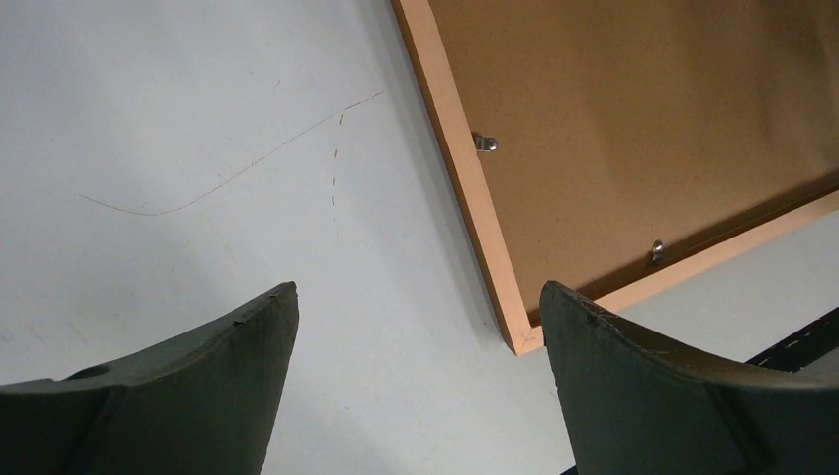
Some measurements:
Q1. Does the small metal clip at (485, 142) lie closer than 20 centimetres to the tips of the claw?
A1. Yep.

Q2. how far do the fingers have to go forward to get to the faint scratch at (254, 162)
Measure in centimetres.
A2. About 10.1 centimetres.

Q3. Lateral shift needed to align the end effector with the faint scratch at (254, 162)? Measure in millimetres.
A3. My estimate is 91 millimetres left.

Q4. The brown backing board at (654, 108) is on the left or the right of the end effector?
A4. Right, judging by the image.

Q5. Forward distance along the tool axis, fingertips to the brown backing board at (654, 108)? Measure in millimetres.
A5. The brown backing board at (654, 108) is 157 millimetres ahead.

